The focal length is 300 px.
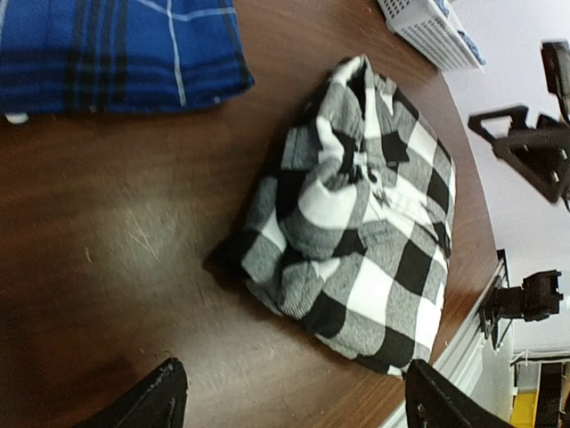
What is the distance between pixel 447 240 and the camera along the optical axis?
0.827 feet

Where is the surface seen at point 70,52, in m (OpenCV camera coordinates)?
(-0.104, -0.080, 0.098)

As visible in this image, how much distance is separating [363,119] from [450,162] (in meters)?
0.145

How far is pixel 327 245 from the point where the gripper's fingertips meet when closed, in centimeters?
7.9

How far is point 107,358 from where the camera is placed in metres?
0.115

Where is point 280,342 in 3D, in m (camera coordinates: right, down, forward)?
(-0.008, 0.076, 0.181)

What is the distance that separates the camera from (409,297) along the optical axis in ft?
0.706

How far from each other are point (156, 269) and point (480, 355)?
0.534 metres

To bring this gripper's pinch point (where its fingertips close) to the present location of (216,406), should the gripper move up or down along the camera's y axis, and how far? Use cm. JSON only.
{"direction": "down", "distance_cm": 5.0}

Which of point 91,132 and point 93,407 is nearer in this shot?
point 93,407

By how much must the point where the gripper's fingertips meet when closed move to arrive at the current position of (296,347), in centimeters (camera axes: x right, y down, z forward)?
(0.1, 3.0, 9.5)

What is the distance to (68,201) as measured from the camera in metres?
0.118

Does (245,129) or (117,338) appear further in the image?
(245,129)

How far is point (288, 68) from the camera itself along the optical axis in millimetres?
242

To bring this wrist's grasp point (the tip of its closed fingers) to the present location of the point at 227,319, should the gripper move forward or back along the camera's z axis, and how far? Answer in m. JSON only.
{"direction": "forward", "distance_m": 0.069}

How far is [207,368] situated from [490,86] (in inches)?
32.96

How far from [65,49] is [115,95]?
0.037 meters

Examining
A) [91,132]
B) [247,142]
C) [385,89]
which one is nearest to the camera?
[91,132]

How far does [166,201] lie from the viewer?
0.502 ft

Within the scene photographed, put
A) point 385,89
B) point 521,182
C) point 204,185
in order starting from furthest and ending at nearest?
point 521,182 → point 385,89 → point 204,185

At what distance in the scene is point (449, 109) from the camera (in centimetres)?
57.5

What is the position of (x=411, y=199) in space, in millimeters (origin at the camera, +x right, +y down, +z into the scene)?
(100, -20, 239)

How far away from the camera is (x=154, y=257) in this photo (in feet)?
0.469

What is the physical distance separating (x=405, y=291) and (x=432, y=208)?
81mm

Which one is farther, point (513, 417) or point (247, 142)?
point (513, 417)

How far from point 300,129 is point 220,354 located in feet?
0.489

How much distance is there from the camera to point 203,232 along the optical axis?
16.4 centimetres
